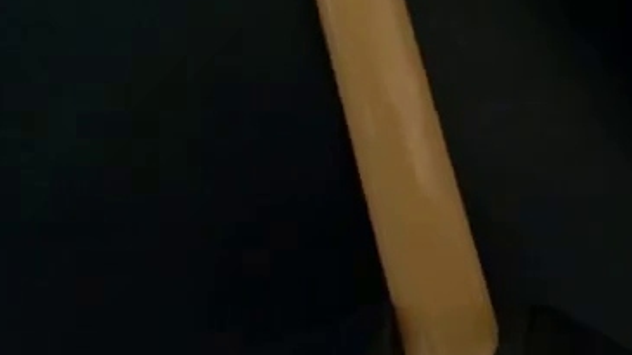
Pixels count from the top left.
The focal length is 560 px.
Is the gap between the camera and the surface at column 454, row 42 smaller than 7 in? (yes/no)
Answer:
Yes
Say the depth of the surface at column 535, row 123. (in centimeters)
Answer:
Looks like 10.3 cm.
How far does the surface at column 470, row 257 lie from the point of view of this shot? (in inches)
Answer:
Somewhere near 3.8 in.
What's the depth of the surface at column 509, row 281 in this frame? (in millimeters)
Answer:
About 106 mm from the camera.
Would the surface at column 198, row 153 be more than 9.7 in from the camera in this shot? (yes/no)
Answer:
No
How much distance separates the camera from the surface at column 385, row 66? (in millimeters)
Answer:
It's about 97 mm away.
